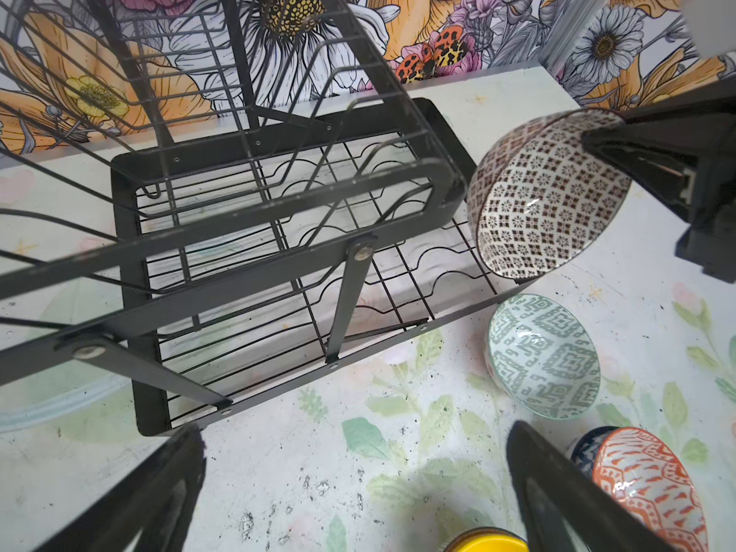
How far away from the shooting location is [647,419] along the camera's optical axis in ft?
1.239

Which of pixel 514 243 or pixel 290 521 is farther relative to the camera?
pixel 290 521

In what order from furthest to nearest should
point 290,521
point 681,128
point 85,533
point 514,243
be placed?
point 290,521, point 514,243, point 681,128, point 85,533

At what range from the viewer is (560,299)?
16.75 inches

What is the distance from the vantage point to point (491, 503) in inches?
12.41

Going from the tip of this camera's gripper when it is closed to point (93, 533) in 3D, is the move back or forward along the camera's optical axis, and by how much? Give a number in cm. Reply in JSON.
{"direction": "back", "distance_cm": 3.7}

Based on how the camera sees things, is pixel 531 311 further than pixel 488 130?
No

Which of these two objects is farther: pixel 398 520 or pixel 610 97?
pixel 610 97

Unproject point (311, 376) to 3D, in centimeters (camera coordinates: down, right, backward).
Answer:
(9.0, -5.6, -30.3)

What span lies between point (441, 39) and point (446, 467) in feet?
2.022

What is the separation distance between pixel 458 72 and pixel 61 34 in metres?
0.619

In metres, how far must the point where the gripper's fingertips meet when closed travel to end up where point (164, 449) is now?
0.051

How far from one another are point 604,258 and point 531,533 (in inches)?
19.19

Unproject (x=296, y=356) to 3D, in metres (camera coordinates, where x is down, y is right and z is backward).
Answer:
(0.080, -0.079, -0.336)

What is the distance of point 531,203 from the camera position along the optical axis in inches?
9.82

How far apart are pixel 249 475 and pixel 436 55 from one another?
663 mm

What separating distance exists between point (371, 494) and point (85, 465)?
258 millimetres

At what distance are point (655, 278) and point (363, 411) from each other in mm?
461

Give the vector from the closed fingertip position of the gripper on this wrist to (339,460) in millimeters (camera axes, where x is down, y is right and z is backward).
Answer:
(119, -24, -211)

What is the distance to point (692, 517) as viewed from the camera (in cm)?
28.7

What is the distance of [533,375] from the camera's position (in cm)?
36.7

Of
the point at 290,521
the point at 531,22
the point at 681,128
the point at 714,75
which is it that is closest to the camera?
the point at 681,128

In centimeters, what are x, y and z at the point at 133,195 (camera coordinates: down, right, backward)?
(-9.0, -27.8, -35.4)

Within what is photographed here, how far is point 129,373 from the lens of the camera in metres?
0.123

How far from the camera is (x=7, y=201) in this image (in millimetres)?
354

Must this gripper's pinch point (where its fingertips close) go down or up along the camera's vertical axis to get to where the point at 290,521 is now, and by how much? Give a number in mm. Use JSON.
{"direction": "down", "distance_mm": 157}

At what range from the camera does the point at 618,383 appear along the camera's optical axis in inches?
15.36
